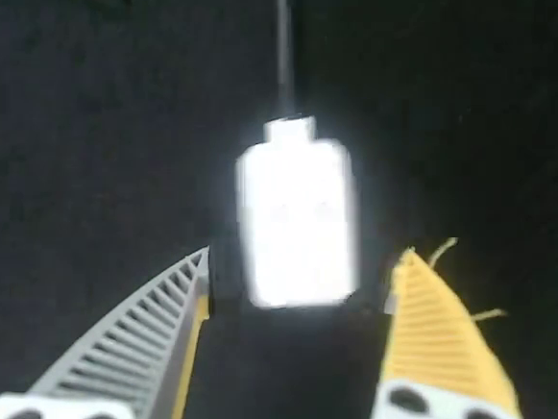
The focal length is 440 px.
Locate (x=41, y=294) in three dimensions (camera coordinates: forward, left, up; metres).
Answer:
(0.155, 0.085, -0.031)

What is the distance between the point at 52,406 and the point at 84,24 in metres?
0.104

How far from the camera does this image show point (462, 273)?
16.6cm

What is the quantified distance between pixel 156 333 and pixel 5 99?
91 mm

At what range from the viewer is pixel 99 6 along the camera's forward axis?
4.84 inches

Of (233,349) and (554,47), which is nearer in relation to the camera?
(554,47)

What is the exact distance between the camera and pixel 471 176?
0.153 metres

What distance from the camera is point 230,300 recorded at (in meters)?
0.163

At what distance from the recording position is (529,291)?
171 mm

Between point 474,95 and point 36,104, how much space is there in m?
0.138

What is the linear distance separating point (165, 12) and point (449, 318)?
0.364ft

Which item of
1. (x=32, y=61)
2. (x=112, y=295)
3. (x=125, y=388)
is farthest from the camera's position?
(x=112, y=295)

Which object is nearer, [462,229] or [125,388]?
[125,388]

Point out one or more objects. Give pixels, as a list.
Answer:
- white two-prong plug [297, 221]

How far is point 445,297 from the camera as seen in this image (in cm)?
10.5

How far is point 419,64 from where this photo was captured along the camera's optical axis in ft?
0.454

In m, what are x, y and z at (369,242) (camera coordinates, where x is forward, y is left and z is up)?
(0.159, -0.032, -0.012)

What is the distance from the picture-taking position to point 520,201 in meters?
0.158
